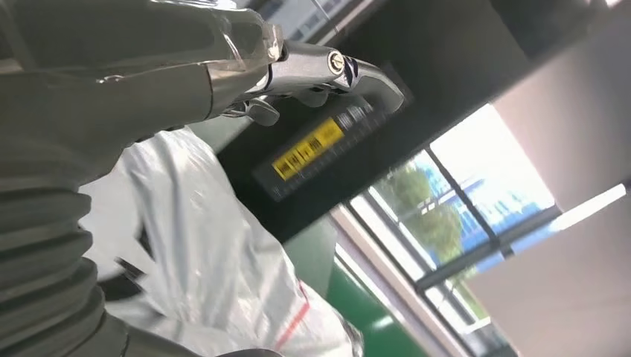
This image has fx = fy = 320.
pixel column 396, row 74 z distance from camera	306 mm.
